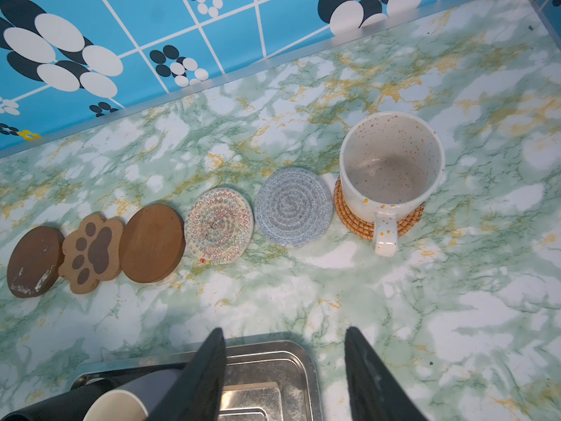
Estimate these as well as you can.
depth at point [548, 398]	9.4 inches
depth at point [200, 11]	14.2 inches
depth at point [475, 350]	10.2 inches
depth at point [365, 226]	11.9 inches
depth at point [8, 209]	17.8 inches
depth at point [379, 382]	2.7 inches
